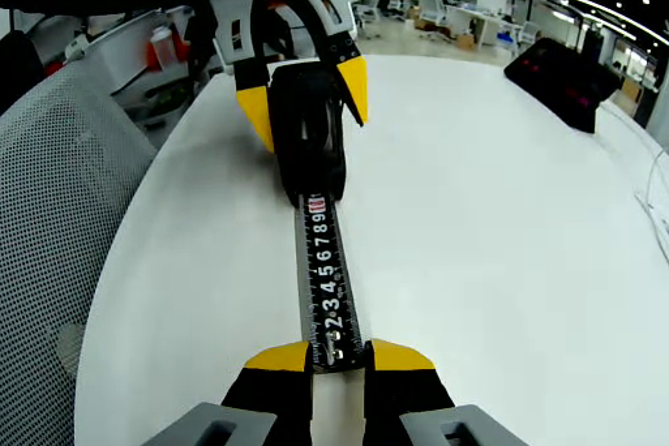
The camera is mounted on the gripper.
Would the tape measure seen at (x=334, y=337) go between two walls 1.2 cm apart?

nope

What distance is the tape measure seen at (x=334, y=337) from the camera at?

117 mm

